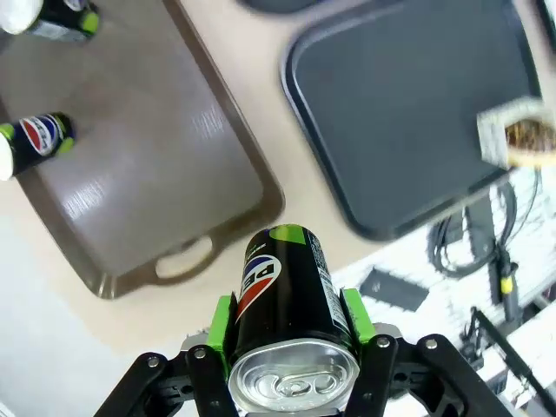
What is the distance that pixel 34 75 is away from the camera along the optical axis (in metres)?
0.272

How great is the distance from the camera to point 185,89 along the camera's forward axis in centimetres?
30.0

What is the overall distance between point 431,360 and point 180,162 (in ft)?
1.004

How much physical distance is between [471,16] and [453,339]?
2.380 ft

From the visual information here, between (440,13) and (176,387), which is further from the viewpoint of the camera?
(440,13)

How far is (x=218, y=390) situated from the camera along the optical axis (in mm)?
82

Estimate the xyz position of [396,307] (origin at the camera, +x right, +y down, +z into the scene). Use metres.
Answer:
(0.245, 0.195, 0.601)

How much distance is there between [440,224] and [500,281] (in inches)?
10.60

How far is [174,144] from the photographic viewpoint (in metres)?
0.321

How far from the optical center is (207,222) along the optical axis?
0.357 m

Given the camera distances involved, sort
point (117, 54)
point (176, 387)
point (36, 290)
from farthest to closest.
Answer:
point (36, 290) → point (117, 54) → point (176, 387)

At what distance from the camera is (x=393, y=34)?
0.288 meters

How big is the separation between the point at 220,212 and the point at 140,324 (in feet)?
0.736

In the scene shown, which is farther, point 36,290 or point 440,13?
point 36,290

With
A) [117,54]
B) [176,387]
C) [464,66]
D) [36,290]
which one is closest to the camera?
[176,387]

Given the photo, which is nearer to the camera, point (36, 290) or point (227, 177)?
point (227, 177)

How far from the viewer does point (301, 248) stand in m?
0.160

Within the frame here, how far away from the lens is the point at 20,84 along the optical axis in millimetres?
273

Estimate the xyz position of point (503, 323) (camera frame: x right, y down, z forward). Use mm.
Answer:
(615, 303, 666)

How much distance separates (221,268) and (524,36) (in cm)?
51.9

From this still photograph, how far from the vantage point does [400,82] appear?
1.016 ft

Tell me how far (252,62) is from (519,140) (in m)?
0.307

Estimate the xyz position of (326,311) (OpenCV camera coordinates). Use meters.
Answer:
(0.018, 0.037, 0.114)
